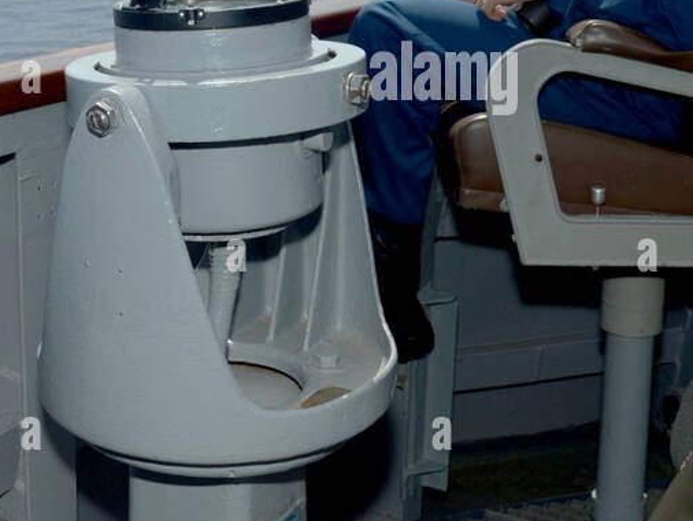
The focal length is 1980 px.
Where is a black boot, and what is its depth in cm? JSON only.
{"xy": [400, 285], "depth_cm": 326.6}
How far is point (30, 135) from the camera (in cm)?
286.7
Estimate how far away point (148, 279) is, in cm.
218.4
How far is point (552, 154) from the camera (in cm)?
284.1
